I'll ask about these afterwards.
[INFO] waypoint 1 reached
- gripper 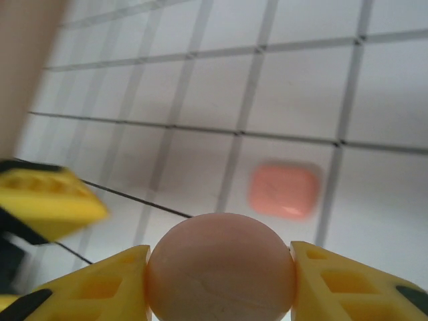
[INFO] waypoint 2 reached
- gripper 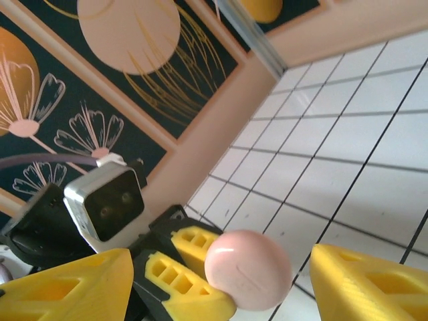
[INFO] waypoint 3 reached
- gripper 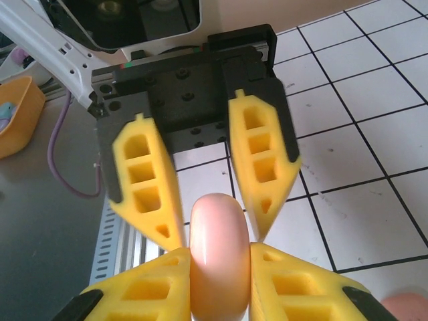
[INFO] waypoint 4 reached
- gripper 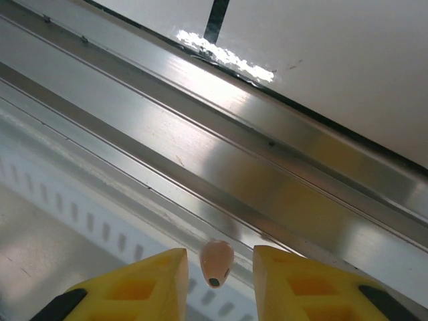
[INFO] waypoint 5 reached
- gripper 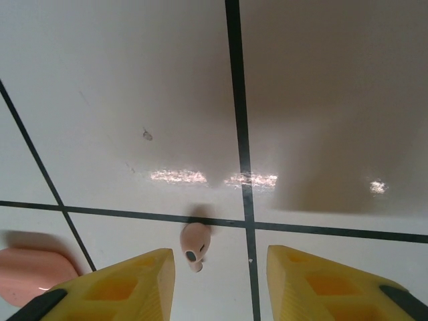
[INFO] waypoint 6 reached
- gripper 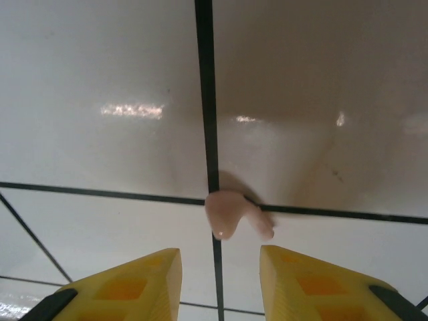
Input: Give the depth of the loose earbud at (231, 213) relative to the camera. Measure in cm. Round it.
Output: Close to 9 cm.
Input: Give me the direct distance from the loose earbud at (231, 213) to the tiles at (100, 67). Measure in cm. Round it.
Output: They're about 6 cm apart.
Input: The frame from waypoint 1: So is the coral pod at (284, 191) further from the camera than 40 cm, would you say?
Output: no
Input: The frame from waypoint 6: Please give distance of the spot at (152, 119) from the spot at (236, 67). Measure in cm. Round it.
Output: About 3 cm apart.
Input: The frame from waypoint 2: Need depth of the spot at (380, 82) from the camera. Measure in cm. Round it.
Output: It's about 47 cm away.
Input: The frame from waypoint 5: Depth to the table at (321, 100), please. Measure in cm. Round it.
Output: Its depth is about 8 cm.
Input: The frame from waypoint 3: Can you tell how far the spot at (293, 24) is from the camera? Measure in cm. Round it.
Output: Around 59 cm.
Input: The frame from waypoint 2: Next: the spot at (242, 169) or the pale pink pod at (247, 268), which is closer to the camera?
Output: The pale pink pod at (247, 268) is nearer.
